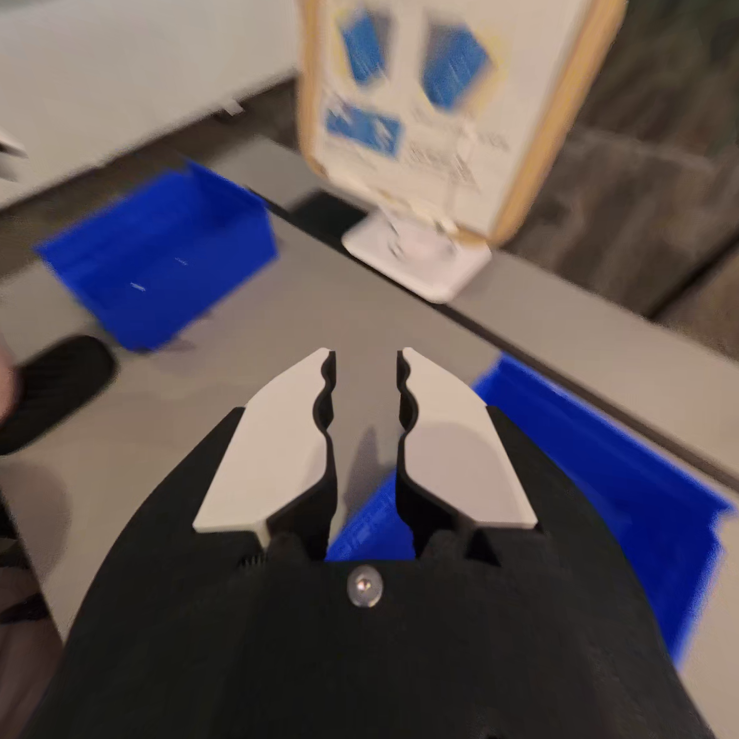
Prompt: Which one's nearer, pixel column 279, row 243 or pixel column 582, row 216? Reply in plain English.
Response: Depth-wise, of pixel column 279, row 243 and pixel column 582, row 216, the nearer is pixel column 279, row 243.

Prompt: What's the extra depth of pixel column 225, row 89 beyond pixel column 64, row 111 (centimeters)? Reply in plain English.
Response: The depth of pixel column 225, row 89 minus the depth of pixel column 64, row 111 comes out to 55.1 centimetres.

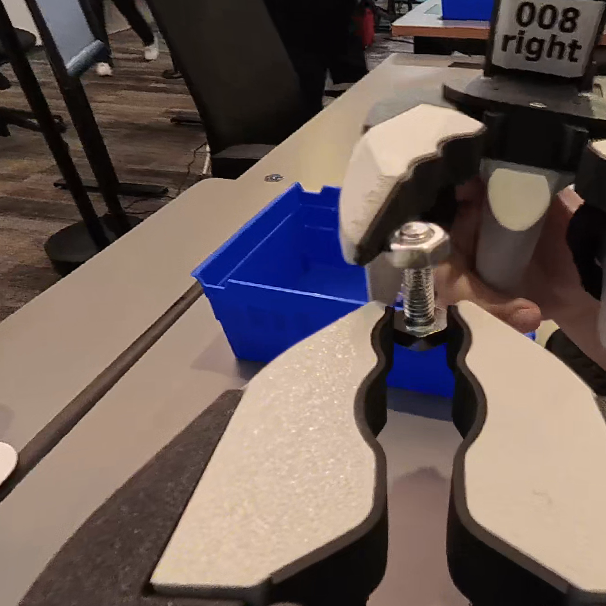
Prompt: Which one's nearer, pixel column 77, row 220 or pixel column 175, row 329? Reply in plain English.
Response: Depth-wise, of pixel column 77, row 220 and pixel column 175, row 329, the nearer is pixel column 175, row 329.

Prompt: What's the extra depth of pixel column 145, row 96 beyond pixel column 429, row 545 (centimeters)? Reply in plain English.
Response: The depth of pixel column 145, row 96 minus the depth of pixel column 429, row 545 comes out to 396.7 centimetres.

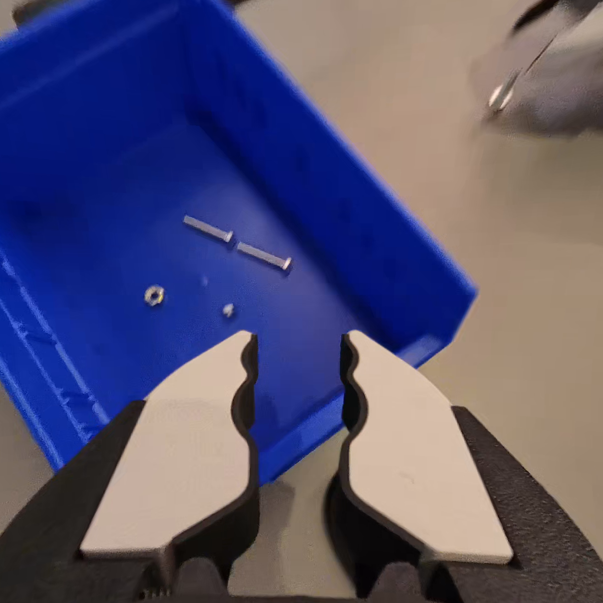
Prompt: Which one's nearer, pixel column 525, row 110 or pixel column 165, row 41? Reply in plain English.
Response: Depth-wise, of pixel column 525, row 110 and pixel column 165, row 41, the nearer is pixel column 165, row 41.

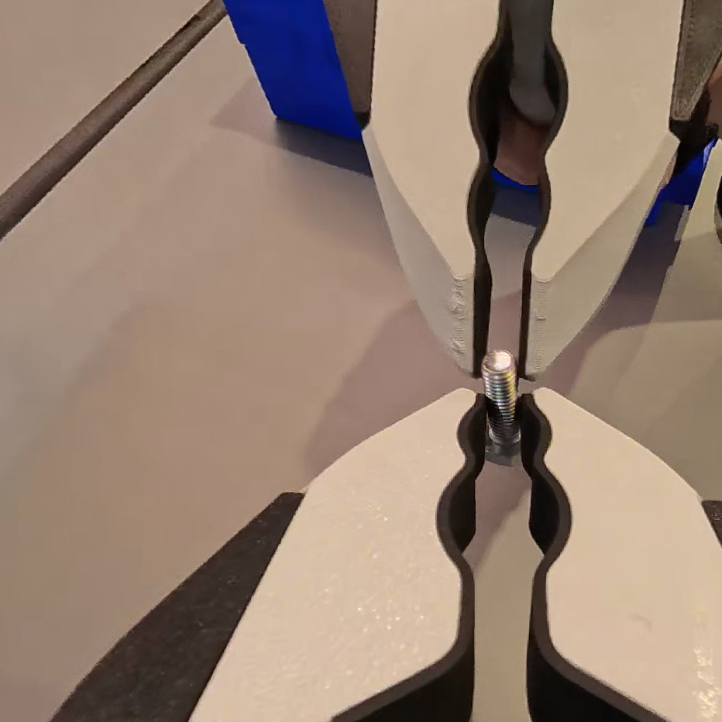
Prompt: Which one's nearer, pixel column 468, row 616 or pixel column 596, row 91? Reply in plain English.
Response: Depth-wise, of pixel column 468, row 616 and pixel column 596, row 91, the nearer is pixel column 468, row 616.

